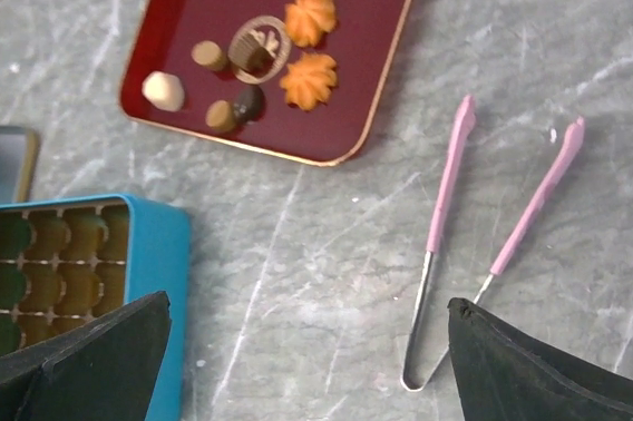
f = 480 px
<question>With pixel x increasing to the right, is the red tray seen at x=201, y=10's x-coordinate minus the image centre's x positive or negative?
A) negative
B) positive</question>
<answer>A)</answer>
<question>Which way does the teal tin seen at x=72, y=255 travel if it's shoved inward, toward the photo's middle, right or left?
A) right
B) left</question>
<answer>A)</answer>
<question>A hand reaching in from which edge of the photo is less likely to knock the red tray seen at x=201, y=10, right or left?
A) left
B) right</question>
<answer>B)</answer>
